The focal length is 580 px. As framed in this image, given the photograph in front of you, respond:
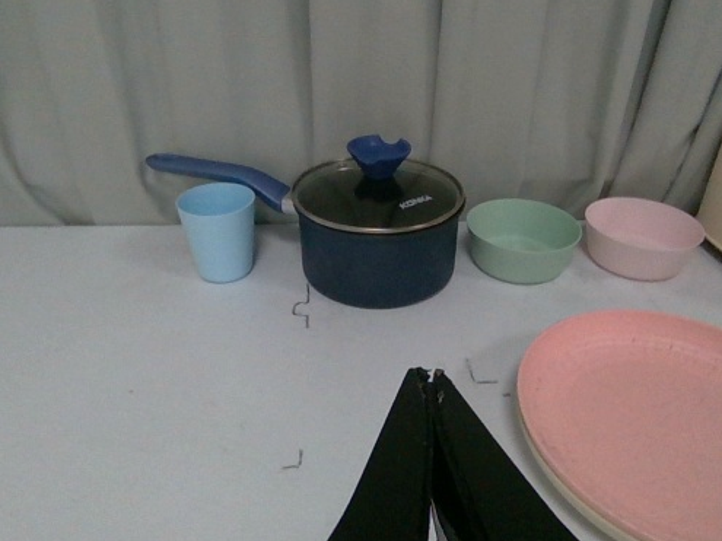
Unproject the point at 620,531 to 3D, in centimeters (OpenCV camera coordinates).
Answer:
(14.8, 14.9, 33.5)

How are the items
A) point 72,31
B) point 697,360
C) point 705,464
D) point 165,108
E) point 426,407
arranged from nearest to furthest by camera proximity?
point 426,407, point 705,464, point 697,360, point 72,31, point 165,108

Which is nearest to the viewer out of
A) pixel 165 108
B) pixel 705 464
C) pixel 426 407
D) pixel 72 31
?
pixel 426 407

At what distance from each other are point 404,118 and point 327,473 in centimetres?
36.8

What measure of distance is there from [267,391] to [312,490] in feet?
0.335

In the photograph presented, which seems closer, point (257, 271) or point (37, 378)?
point (37, 378)

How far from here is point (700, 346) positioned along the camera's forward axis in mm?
477

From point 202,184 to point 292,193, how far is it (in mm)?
139

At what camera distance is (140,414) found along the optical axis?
446mm

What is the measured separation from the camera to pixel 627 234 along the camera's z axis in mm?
664

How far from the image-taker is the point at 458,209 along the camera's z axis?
0.542 metres

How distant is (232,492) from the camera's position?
388mm

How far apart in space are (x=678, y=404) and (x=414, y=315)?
228 mm

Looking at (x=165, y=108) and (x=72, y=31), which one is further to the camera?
(x=165, y=108)

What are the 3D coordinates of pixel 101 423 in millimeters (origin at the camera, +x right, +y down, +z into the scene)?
(-195, 115, 440)

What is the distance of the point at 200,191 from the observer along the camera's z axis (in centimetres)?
58.7

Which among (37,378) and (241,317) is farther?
(241,317)

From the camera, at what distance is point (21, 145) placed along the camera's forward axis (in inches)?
24.08

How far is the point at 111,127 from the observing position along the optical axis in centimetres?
59.2

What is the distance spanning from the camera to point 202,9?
0.526 meters

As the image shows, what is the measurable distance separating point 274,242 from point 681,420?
431 millimetres

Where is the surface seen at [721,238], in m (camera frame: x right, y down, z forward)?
(0.392, -0.035, 0.627)

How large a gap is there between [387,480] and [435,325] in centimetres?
47.1
